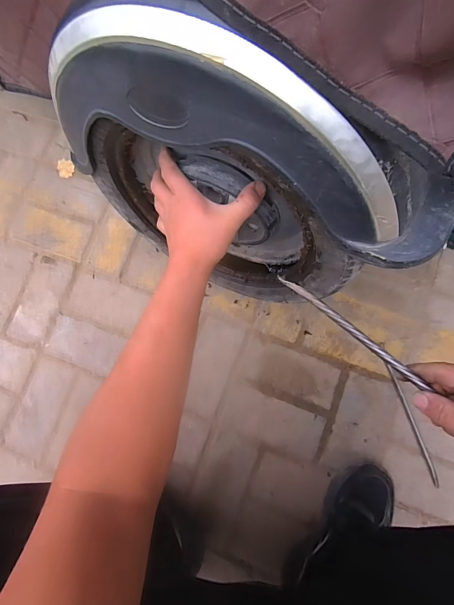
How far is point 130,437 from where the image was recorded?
0.819ft

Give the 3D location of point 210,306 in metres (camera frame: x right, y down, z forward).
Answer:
(-0.035, 0.007, 0.657)

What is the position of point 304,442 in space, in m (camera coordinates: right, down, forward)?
(0.146, 0.264, 0.600)

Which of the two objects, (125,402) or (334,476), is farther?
(334,476)

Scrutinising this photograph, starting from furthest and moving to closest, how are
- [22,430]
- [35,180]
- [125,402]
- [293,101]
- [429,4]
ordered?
[35,180] > [22,430] > [125,402] > [293,101] > [429,4]

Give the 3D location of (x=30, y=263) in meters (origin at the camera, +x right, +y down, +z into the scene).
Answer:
(-0.431, -0.085, 0.701)

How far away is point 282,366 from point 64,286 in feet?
1.605

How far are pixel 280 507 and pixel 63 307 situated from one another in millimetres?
582

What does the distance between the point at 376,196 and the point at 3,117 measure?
2.976ft

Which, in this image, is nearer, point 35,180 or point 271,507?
point 271,507

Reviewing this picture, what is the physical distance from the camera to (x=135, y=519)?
0.755ft

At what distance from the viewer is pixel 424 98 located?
185 millimetres

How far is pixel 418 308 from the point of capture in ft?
2.033

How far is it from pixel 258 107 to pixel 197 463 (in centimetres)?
58.8

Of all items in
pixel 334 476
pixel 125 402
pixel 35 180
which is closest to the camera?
pixel 125 402

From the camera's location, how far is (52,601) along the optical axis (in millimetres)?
169

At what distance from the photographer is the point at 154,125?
0.876 feet

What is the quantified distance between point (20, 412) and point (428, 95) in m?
0.795

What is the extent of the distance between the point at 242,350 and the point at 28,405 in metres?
0.454

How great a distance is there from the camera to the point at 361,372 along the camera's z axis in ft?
1.993

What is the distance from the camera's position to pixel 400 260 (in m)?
0.292

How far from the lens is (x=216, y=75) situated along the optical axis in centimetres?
20.8
